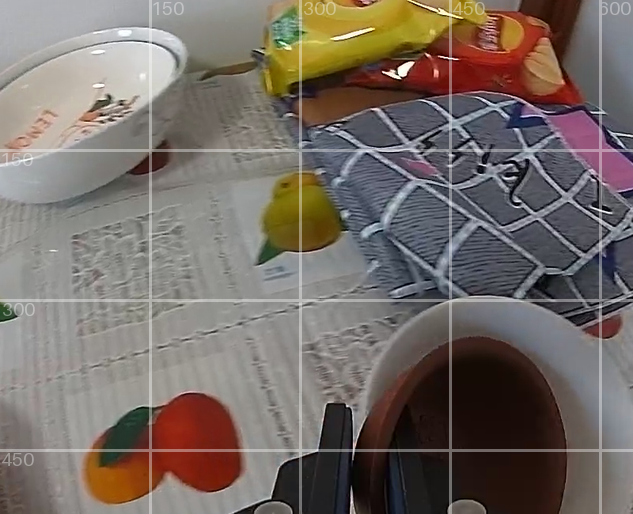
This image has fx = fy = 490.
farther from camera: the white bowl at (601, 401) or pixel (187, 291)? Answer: Pixel (187, 291)
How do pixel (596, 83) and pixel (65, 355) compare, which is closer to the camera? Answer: Pixel (65, 355)
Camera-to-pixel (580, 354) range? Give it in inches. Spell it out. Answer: Eight inches
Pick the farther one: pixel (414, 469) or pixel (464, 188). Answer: Pixel (464, 188)
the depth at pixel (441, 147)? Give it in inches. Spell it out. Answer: Twelve inches
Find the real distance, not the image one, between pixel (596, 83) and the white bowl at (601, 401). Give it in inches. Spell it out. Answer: Nineteen inches
